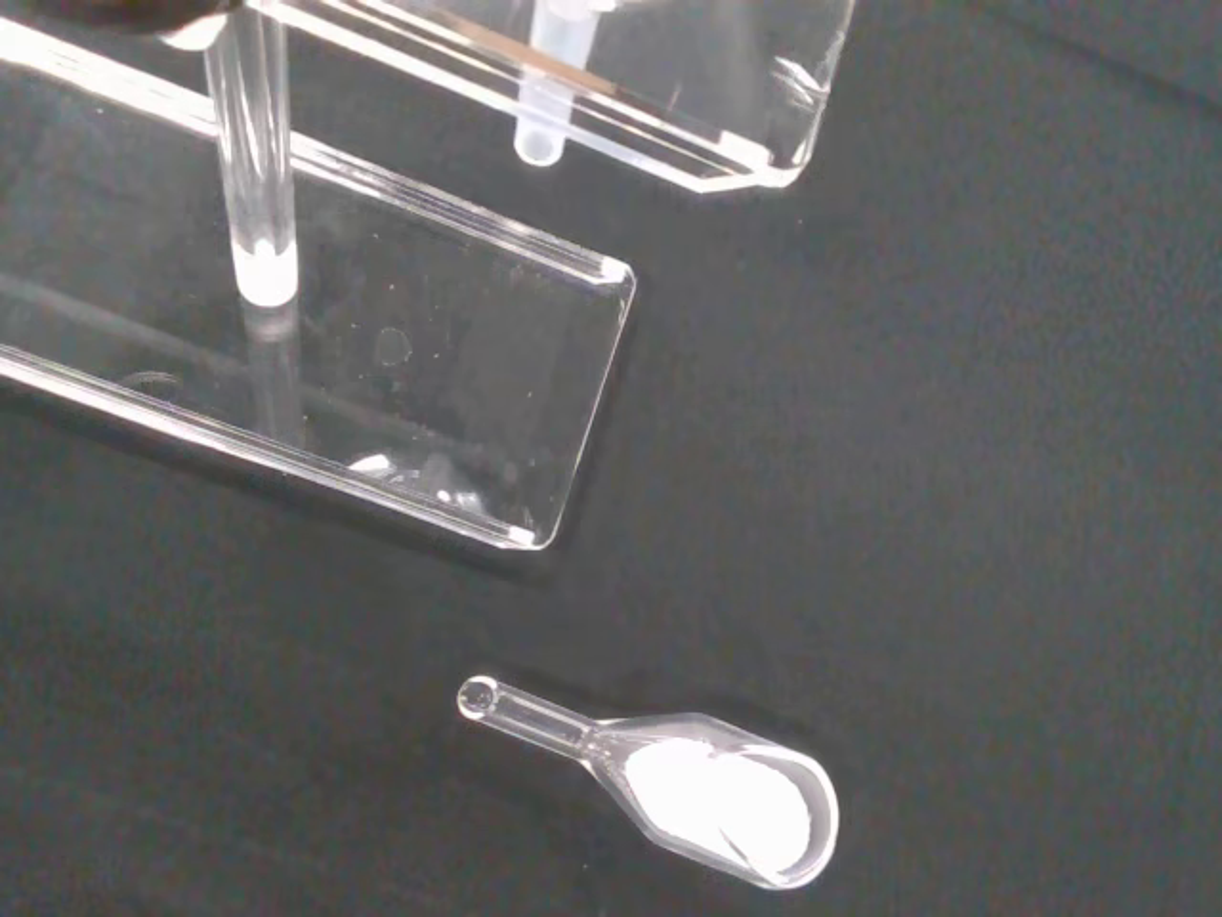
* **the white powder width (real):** 1 in
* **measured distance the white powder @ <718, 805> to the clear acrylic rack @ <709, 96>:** 8 in
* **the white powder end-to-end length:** 2 in
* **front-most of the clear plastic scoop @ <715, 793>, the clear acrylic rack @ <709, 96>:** the clear acrylic rack
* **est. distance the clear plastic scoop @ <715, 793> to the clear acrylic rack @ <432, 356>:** 6 in
